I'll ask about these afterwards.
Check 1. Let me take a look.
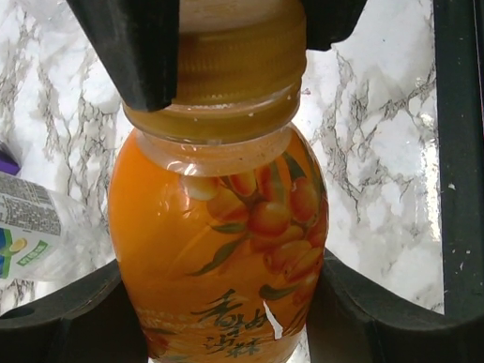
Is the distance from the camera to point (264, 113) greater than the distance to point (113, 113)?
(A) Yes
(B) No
B
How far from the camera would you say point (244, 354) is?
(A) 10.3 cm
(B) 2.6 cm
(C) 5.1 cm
A
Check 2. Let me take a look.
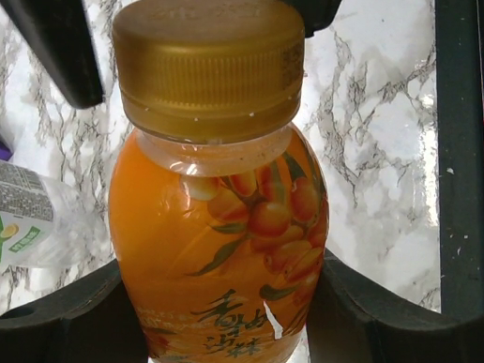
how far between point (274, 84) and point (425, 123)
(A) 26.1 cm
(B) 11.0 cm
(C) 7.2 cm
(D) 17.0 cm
A
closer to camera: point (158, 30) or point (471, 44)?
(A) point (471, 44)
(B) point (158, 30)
B
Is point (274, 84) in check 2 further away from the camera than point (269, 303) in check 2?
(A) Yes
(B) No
B
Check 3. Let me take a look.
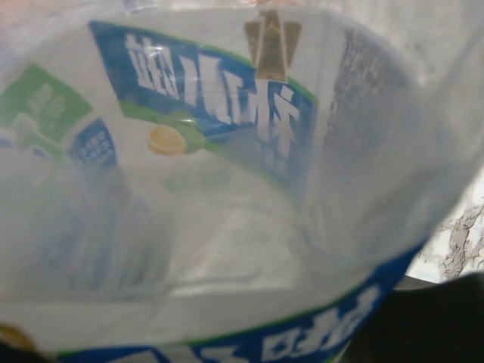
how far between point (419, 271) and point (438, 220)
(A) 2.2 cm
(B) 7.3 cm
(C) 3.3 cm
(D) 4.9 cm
D
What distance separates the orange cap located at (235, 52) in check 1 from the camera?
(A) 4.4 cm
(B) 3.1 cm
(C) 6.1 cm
C
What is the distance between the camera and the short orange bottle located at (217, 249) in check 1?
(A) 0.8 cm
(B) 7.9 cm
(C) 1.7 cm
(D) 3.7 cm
B
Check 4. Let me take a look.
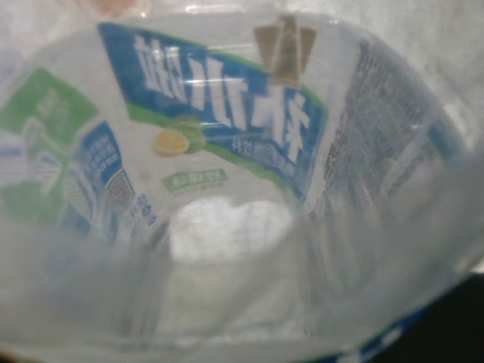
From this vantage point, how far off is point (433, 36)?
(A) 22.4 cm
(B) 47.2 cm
A
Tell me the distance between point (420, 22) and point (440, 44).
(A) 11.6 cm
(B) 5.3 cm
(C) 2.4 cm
C
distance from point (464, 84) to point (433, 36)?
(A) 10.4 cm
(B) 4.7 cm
B
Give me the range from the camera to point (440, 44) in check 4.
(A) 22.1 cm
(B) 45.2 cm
A
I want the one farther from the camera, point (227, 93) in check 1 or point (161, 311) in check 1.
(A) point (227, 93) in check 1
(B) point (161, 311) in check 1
B
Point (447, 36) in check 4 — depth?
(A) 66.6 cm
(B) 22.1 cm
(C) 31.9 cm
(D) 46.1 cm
B
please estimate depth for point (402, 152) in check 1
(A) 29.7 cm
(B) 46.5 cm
A
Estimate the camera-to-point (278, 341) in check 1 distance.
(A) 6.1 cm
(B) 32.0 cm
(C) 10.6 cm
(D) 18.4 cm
C
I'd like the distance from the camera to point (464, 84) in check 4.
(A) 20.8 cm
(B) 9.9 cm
A
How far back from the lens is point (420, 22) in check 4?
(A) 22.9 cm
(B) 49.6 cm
A
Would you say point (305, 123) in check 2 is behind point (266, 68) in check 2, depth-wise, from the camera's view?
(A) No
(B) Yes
B
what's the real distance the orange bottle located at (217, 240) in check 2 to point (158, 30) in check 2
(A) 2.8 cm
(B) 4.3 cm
B
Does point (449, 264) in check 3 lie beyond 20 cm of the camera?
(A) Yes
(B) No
A
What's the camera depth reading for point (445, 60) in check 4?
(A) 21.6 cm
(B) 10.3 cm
A
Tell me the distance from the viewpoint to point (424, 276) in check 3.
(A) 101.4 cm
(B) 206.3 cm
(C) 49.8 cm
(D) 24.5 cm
D
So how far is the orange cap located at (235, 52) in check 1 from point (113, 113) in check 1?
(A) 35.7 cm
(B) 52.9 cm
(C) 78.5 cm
A
